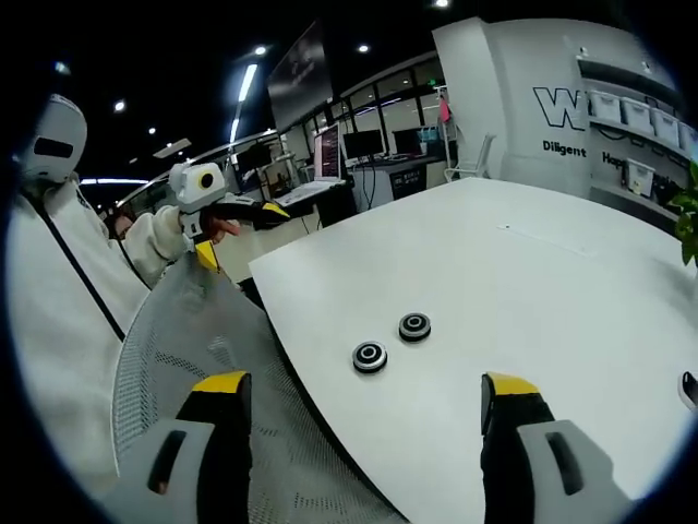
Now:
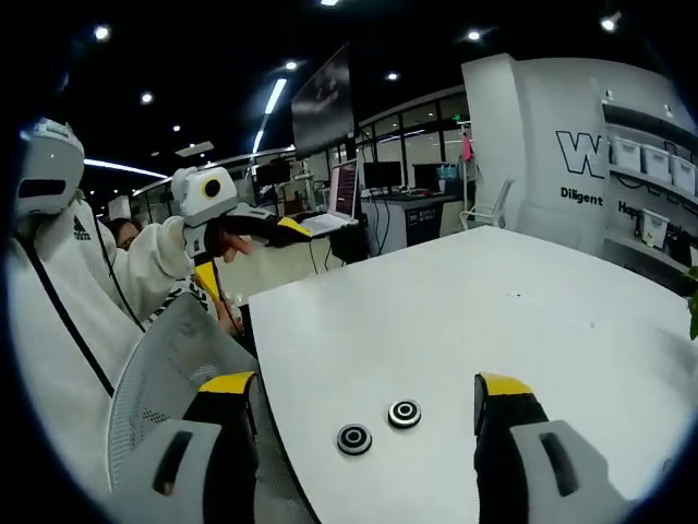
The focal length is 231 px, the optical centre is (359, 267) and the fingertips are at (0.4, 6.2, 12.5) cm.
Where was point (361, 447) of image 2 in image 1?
[377, 362]
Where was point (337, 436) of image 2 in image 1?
[352, 354]
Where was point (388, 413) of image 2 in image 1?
[399, 328]
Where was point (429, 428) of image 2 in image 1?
[440, 340]
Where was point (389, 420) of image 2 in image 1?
[401, 335]
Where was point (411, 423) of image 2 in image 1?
[422, 334]
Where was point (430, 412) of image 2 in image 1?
[438, 325]
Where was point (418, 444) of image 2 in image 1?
[431, 358]
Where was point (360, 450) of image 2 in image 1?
[376, 365]
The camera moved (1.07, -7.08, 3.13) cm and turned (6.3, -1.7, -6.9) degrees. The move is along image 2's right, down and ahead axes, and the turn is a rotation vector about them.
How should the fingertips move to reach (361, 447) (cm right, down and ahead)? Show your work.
In image 1: (377, 362)
Lens distortion: too large to triangulate
Estimated depth ≈ 21.3 cm
Right of the camera ≈ 0.2 cm
Down from the camera ≈ 21.1 cm
From the fingertips = (right, down, depth) - fingertips = (0.2, 21.1, 21.3) - (0.4, 6.2, 12.5) = (-0.2, 14.9, 8.8) cm
Between the fingers? no
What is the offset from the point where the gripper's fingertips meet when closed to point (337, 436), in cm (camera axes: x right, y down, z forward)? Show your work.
In image 1: (352, 354)
Lens distortion: too large to triangulate
Estimated depth ≈ 23.1 cm
Right of the camera ≈ -2.7 cm
Down from the camera ≈ 20.9 cm
From the fingertips = (right, down, depth) - fingertips = (-2.7, 20.9, 23.1) - (0.4, 6.2, 12.5) = (-3.1, 14.7, 10.6) cm
Between the fingers? no
